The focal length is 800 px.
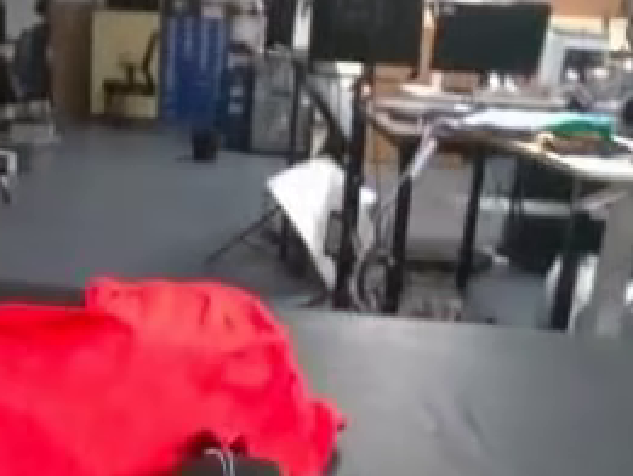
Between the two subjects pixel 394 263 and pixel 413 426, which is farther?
pixel 394 263

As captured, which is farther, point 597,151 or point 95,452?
point 597,151

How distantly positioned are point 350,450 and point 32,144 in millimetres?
5853

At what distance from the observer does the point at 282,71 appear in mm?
6261

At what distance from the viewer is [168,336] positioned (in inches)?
22.48

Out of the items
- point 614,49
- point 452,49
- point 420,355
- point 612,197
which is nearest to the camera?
point 420,355

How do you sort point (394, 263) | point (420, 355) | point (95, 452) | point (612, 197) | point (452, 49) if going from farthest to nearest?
point (452, 49), point (394, 263), point (612, 197), point (420, 355), point (95, 452)

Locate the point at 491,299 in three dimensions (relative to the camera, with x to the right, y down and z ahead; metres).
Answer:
(0.664, 0.247, 3.269)

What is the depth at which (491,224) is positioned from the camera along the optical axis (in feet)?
13.54

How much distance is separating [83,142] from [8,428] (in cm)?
609.9

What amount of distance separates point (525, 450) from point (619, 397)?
11.7 centimetres

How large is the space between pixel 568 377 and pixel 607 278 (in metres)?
1.20

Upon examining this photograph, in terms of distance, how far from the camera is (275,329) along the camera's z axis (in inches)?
23.25

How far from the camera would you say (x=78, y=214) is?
161.70 inches

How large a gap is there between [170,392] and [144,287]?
17.0cm

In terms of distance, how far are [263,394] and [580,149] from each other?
1.35 m

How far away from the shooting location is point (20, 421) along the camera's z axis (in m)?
0.41

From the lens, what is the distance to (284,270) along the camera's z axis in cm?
344.7

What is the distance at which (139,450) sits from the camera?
411 mm

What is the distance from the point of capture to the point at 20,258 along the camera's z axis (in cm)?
330.9

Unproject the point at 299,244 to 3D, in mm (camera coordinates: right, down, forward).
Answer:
(-91, 29, 3565)

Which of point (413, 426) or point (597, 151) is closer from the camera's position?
point (413, 426)

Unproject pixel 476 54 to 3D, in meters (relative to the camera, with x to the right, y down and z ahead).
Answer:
(0.702, -0.828, 3.840)
